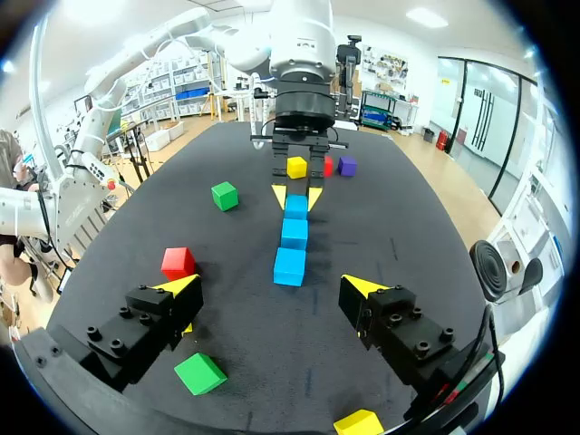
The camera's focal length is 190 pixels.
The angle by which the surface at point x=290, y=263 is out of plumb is 85 degrees.
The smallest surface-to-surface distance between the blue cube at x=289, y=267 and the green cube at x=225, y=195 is 4.9 in.
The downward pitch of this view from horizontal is 43 degrees.
